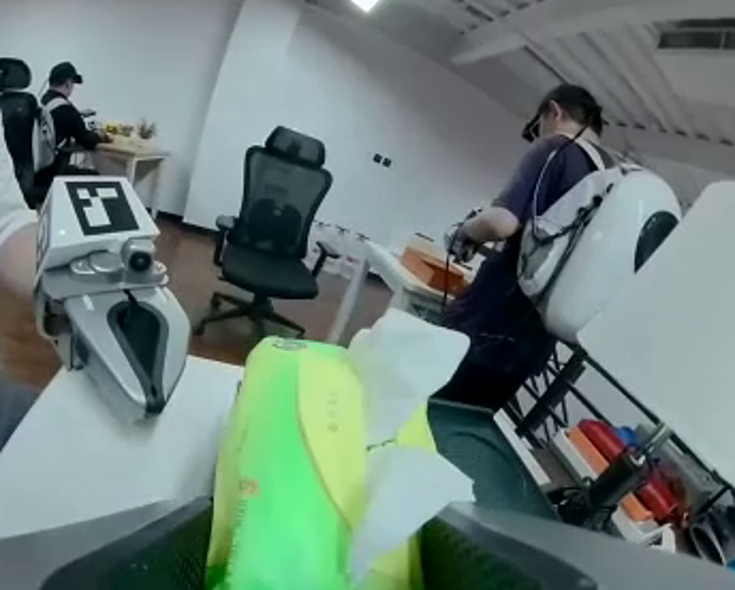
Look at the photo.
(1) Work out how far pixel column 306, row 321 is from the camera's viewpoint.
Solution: 2.34 m
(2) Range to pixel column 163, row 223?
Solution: 2.99 m
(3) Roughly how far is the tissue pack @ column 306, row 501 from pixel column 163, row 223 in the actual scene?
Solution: 3.68 m
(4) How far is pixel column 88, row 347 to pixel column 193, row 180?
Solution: 3.32 m
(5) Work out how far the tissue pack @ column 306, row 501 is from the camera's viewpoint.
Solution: 0.07 m
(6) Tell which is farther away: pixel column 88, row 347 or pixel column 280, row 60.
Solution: Pixel column 280, row 60
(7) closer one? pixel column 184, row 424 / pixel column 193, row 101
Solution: Pixel column 184, row 424
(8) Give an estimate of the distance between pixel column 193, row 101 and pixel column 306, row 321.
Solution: 2.47 m
